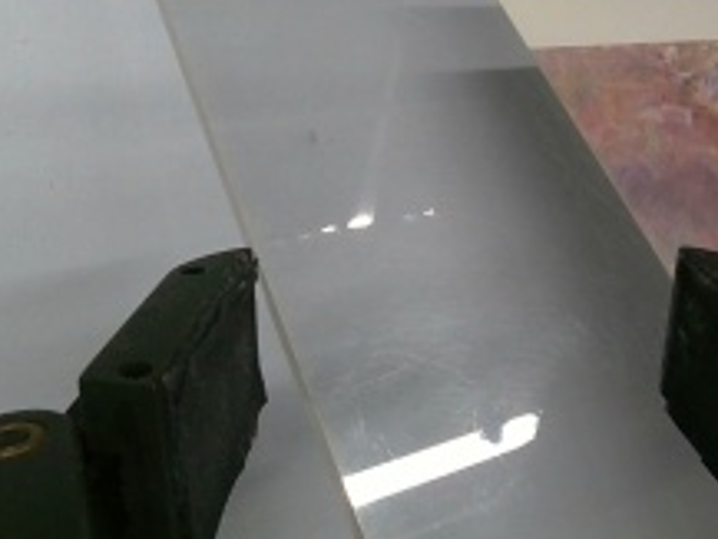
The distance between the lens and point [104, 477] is 3 inches.
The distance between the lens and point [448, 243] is 6 inches.
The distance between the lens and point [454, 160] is 6 inches.
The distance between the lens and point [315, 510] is 5 inches.
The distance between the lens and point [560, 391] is 6 inches.
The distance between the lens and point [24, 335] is 5 inches.
